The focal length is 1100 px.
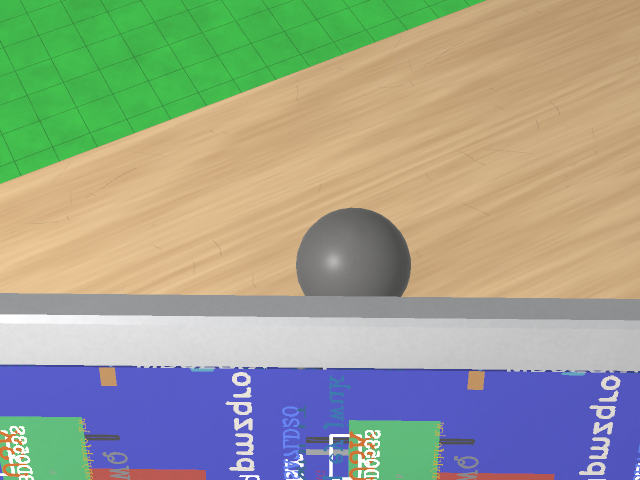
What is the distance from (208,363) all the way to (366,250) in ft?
0.625

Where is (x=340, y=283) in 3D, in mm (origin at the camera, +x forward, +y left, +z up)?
(362, -7, -14)

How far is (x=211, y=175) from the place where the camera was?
43.0 centimetres

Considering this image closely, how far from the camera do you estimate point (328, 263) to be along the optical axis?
0.362m

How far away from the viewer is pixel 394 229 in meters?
0.373

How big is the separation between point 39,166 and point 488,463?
143.0cm

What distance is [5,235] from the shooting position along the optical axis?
0.414m

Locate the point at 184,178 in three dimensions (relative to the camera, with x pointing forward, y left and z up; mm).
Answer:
(429, 53, 24)

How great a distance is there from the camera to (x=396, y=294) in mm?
370

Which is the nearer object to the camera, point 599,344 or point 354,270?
point 599,344

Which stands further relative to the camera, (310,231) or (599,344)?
(310,231)

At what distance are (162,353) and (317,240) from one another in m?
0.196

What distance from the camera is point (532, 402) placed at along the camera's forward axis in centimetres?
17.6

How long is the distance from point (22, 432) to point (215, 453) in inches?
1.26

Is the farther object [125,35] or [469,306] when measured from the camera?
[125,35]

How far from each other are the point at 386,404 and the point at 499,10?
339 mm

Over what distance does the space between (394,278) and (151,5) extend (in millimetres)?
1449

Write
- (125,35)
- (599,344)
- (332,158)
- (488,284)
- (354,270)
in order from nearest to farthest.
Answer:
(599,344), (354,270), (488,284), (332,158), (125,35)

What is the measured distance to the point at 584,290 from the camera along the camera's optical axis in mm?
397

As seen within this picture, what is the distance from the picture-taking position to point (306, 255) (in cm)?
36.9

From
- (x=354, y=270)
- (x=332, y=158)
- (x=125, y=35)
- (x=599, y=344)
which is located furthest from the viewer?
(x=125, y=35)

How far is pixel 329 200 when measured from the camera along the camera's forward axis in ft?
1.384

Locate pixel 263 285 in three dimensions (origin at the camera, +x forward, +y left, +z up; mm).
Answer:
(399, 21, -17)
